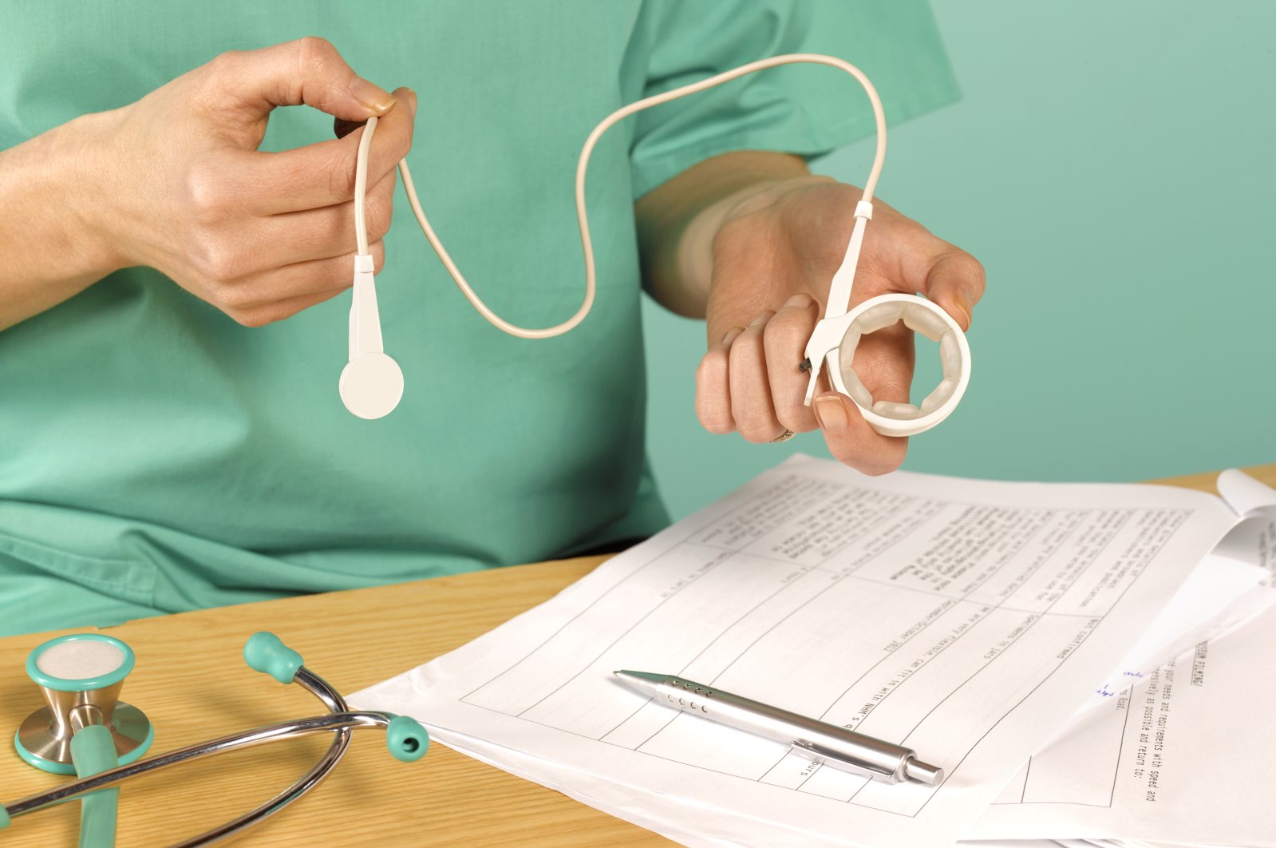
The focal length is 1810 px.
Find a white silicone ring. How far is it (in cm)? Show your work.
Location: (918, 323)
Endpoints: (882, 295), (924, 432)
Size in pixels = √((924 - 882)² + (432 - 295)²) = 143 px
Real size ≈ 6.5 cm
Distance = focal length × real size / size in pixels = 1810 × 6.5 / 143 = 82.3 cm
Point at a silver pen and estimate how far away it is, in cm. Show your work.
Location: (788, 730)
Endpoints: (615, 673), (942, 781)
Size in pixels = √((942 - 615)² + (781 - 673)²) = 344 px
Real size ≈ 14.5 cm
Distance = focal length × real size / size in pixels = 1810 × 14.5 / 344 = 76.3 cm
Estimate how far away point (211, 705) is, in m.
0.80
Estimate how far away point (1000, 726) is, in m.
0.77
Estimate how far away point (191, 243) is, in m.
0.82
